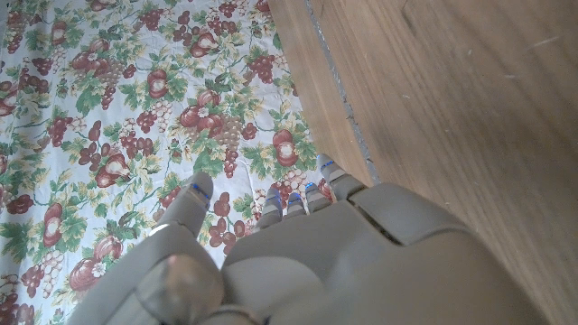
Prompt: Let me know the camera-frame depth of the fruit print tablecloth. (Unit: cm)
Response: 58 centimetres

